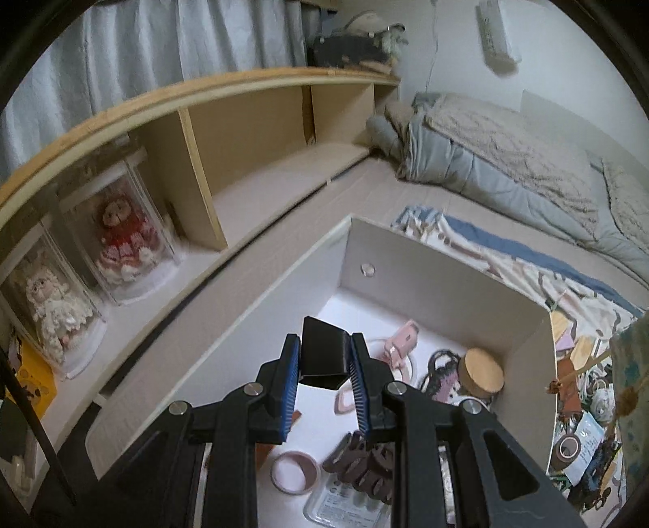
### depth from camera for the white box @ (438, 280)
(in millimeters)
257 millimeters

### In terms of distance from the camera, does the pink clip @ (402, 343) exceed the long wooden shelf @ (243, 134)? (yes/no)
No

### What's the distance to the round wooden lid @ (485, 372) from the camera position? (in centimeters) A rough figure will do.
23 centimeters

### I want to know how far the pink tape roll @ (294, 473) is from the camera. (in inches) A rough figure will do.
7 inches

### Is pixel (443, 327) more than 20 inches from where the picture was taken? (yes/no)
No

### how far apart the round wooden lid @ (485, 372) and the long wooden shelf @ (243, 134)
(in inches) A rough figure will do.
30 inches

